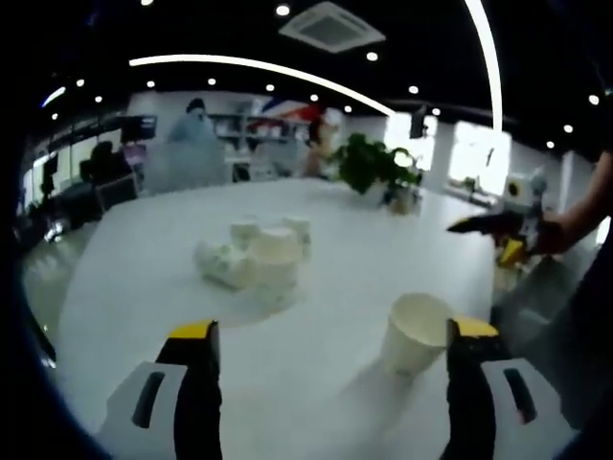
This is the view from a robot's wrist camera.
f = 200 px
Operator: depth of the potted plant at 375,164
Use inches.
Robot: 28.8 inches
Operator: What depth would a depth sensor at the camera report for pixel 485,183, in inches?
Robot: 143.2 inches
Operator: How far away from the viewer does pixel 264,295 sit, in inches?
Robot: 10.2 inches
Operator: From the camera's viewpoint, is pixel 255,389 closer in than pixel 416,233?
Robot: yep
